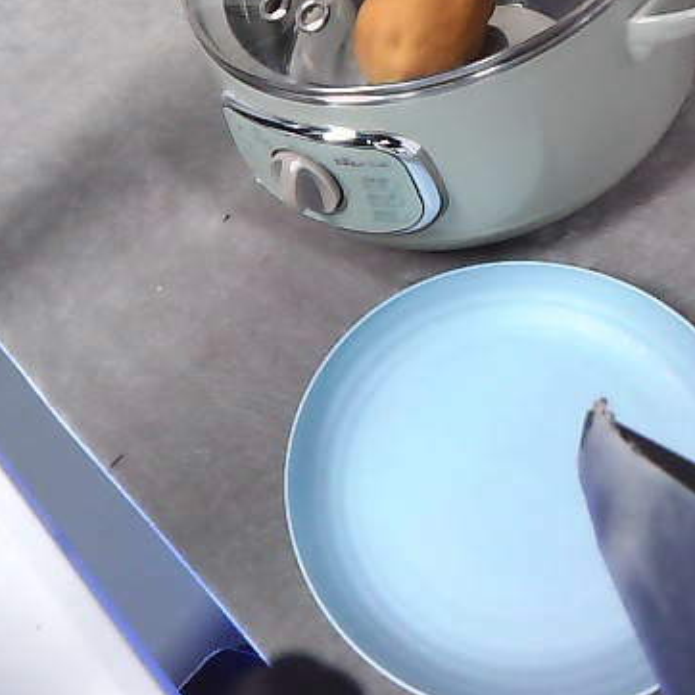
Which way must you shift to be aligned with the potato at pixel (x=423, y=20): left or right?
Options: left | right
right
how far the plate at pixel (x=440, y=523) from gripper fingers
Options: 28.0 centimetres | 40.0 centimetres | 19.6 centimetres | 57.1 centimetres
28.0 centimetres
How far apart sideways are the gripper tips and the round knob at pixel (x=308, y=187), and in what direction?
Right 1.3 centimetres.
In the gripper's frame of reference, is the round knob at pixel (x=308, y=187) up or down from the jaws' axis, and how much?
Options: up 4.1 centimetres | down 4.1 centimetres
down 4.1 centimetres
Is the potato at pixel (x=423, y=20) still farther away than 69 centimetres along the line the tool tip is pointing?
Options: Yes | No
No
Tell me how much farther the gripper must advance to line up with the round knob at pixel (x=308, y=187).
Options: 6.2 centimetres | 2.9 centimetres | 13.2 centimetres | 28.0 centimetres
28.0 centimetres
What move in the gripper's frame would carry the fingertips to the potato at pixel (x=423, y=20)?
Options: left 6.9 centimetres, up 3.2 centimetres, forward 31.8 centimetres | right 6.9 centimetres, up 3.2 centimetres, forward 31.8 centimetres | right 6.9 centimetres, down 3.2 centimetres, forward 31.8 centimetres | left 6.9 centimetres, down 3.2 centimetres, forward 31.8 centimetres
right 6.9 centimetres, up 3.2 centimetres, forward 31.8 centimetres
